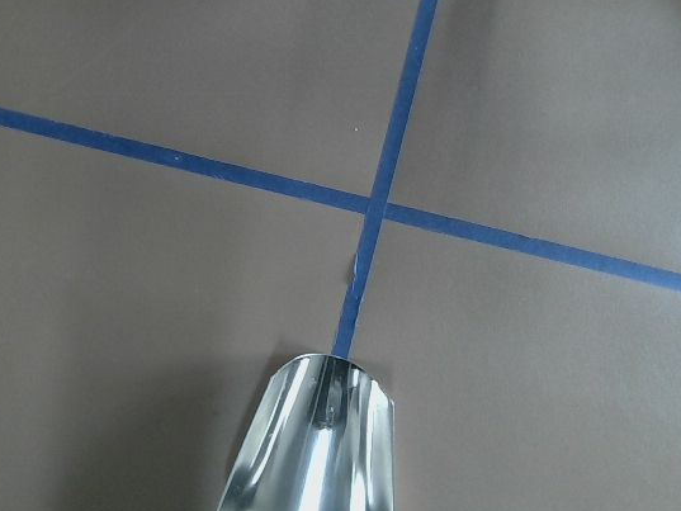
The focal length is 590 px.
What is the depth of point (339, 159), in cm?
33.8
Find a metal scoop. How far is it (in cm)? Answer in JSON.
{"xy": [310, 486], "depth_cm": 31.8}
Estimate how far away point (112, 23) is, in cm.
33.3
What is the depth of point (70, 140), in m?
0.334
